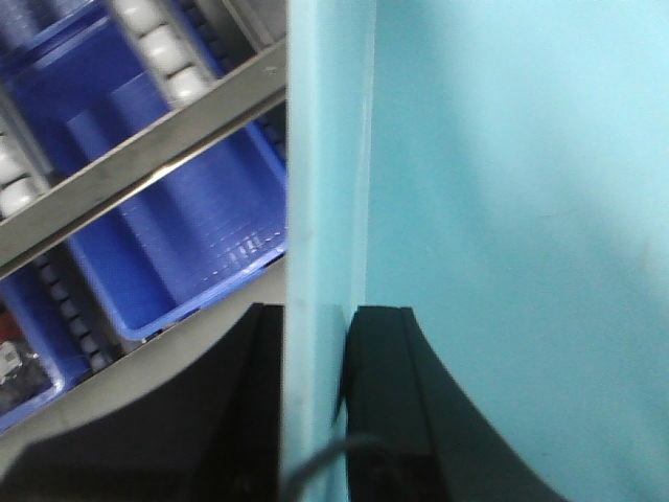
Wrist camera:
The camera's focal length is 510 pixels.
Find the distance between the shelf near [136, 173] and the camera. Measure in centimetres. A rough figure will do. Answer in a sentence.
The camera is 38 cm from the shelf near [136, 173].

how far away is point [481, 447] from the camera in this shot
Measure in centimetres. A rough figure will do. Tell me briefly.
Approximately 7 cm.

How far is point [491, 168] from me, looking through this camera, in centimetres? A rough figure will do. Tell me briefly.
Maybe 19 cm.

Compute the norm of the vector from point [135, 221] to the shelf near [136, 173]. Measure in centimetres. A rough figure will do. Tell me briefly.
Roughly 58 cm in a straight line.

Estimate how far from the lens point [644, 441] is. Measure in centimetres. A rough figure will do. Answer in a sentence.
I'd estimate 18 cm.

